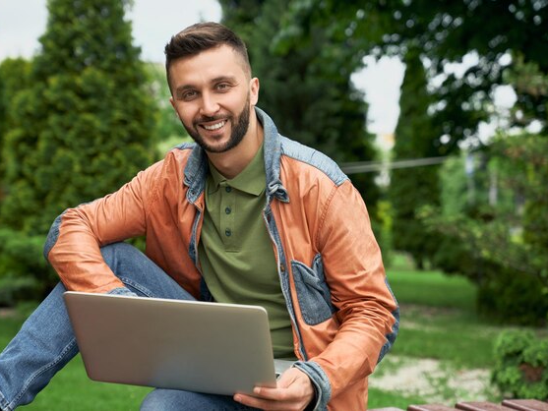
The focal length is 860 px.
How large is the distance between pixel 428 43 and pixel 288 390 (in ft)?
28.5

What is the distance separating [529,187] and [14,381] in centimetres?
609

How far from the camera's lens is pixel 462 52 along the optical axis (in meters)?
8.44

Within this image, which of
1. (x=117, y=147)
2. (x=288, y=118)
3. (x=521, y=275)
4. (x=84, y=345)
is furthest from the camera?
(x=288, y=118)

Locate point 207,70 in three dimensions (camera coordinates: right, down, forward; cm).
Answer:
(-19, -39, 244)

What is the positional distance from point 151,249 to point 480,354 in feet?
19.1

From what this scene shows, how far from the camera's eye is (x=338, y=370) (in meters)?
2.26

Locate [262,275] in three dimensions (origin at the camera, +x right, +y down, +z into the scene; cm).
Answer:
(-4, 21, 254)

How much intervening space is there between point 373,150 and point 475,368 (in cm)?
849

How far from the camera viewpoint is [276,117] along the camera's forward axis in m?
14.0

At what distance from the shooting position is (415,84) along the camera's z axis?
11352 millimetres

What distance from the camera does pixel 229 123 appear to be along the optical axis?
2.51 metres

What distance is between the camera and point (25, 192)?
8853 mm

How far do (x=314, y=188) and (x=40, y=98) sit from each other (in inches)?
275

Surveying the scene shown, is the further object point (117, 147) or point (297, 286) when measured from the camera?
point (117, 147)

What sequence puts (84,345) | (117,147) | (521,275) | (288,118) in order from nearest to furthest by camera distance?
(84,345) → (117,147) → (521,275) → (288,118)

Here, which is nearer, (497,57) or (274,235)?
(274,235)

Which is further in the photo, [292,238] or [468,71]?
[468,71]

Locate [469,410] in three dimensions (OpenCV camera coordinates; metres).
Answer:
(0.69, 0.72, 3.04)

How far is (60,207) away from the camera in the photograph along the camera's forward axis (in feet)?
28.5

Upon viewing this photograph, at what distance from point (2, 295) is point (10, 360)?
31.4 feet

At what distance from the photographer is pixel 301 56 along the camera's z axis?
13.9m

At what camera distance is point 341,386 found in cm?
227
